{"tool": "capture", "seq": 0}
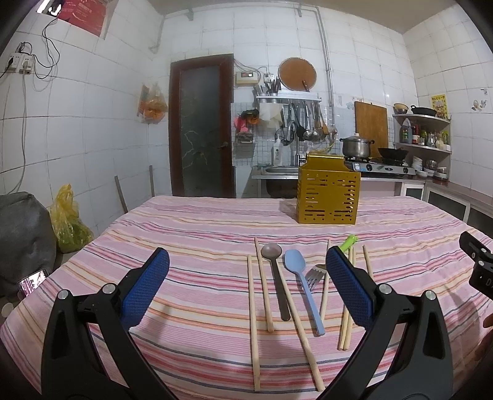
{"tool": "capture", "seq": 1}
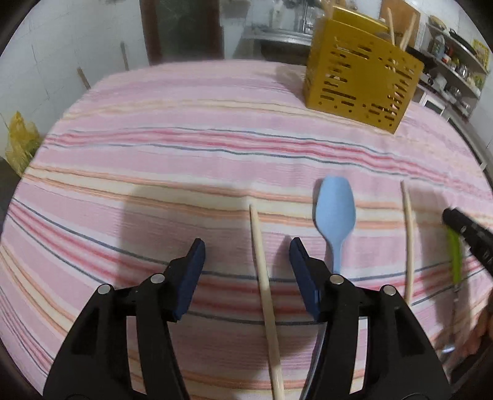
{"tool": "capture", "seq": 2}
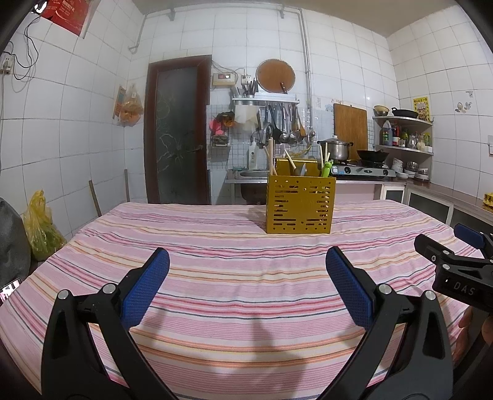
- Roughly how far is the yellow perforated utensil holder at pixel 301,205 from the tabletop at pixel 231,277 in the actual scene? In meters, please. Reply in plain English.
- I get 0.22 m.
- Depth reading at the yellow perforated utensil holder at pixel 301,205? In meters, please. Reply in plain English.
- 0.40 m or so.
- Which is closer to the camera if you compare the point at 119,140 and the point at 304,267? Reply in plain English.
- The point at 304,267, I think.
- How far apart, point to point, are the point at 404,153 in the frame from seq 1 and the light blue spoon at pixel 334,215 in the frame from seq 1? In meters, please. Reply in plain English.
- 0.17 m
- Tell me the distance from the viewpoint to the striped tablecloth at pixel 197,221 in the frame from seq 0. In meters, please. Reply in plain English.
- I'd estimate 0.45 m.
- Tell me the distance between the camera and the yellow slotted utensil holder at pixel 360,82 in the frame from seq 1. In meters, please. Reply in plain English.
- Roughly 0.18 m from the viewpoint.
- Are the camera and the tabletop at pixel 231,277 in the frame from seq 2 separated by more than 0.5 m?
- Nope.
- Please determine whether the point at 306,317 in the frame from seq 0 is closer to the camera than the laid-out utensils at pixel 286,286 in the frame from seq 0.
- Yep.
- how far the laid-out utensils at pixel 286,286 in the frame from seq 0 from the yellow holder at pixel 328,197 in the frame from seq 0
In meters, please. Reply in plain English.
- Around 0.26 m, point to point.
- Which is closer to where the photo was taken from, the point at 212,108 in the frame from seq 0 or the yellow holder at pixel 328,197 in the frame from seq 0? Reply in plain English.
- The yellow holder at pixel 328,197 in the frame from seq 0, I think.
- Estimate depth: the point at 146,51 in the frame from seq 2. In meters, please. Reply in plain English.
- 1.35 m or so.
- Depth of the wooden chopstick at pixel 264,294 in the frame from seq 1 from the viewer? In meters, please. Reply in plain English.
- I'd estimate 0.10 m.
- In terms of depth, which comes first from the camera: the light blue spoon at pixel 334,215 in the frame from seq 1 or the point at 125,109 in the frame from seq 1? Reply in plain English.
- I'd say the light blue spoon at pixel 334,215 in the frame from seq 1.
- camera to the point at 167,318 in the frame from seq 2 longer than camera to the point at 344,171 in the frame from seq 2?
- Nope.
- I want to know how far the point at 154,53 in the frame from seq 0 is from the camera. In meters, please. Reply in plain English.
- About 1.46 m from the camera.
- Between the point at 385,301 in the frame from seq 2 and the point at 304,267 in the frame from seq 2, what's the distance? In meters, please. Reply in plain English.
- Around 0.25 m, point to point.
